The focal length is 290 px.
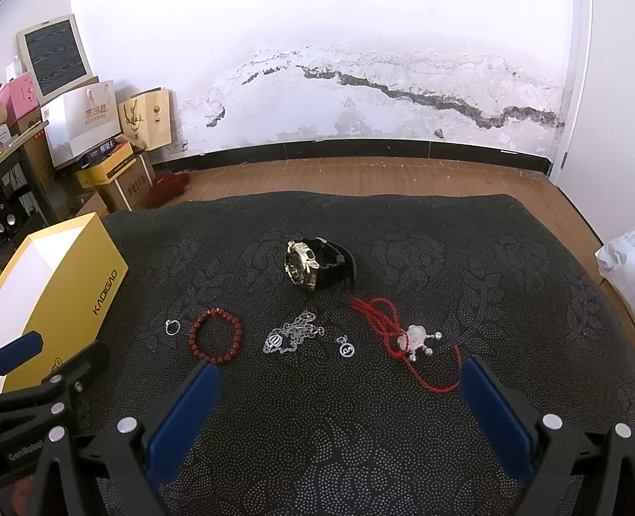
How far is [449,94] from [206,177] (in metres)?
1.418

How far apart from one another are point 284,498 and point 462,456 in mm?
146

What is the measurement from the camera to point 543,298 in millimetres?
272

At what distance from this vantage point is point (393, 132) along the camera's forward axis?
1436 mm

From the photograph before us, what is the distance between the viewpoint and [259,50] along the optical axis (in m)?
1.188

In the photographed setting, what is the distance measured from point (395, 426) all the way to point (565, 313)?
24.7 cm

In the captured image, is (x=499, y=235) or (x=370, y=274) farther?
(x=499, y=235)

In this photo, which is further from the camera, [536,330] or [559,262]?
[559,262]

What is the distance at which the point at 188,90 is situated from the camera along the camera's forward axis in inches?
52.33

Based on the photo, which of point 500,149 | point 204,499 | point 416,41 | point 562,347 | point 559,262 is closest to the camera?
point 204,499

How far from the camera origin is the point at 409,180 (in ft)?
4.393

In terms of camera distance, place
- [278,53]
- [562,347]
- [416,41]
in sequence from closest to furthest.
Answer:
[562,347] → [416,41] → [278,53]

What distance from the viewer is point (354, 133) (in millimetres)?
1472

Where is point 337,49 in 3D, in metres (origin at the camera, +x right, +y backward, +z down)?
(0.073, -1.165, -1.023)

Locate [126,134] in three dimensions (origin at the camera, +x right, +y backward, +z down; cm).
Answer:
(-114.6, -135.7, -74.7)

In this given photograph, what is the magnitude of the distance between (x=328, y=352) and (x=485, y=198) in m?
0.371

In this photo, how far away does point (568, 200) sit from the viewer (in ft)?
3.856

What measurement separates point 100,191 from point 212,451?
1.484 metres

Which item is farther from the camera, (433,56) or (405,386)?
(433,56)

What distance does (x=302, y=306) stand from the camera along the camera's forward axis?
1.002ft

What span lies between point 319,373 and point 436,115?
1.517 meters

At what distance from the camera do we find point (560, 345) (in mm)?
224

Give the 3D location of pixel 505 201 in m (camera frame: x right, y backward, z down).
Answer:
(0.317, -0.419, -0.102)
